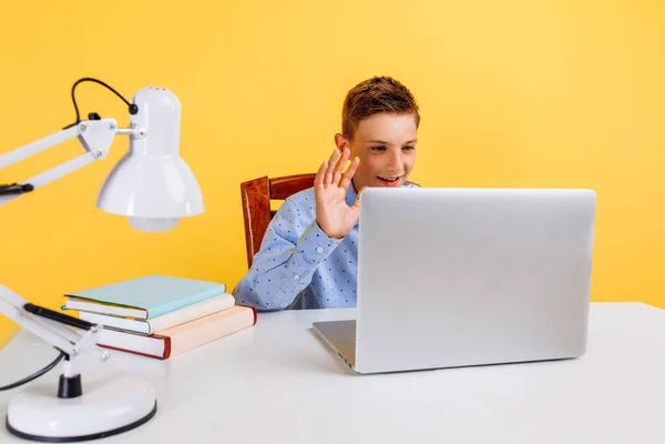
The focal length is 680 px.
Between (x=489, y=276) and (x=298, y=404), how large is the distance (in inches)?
12.2

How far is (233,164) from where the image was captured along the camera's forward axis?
2.15m

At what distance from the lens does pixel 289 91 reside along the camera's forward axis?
2.18 meters

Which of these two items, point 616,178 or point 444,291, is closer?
point 444,291

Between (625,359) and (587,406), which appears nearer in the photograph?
(587,406)

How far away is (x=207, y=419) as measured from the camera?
736mm

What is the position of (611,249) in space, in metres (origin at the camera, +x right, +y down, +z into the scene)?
(1.03, 0.10, 2.53)

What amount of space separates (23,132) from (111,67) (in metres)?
0.32

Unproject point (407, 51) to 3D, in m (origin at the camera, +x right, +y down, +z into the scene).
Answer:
(0.25, -0.57, 2.29)

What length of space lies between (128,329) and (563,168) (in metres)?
1.90

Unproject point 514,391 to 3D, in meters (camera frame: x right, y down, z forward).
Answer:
(0.23, 0.21, 0.86)

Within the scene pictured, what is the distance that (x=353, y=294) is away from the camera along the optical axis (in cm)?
156

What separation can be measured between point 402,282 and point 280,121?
1390 mm

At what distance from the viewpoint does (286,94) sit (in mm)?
2182

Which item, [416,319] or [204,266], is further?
[204,266]

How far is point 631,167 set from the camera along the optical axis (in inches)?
99.4

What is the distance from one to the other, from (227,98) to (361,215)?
1.38 m

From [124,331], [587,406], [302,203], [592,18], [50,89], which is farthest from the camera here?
[592,18]

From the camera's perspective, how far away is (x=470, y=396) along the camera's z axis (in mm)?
832

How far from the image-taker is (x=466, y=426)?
29.1 inches

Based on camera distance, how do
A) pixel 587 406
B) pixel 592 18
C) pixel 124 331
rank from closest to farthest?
pixel 587 406
pixel 124 331
pixel 592 18

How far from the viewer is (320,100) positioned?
2.22 m

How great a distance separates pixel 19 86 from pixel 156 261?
649 mm
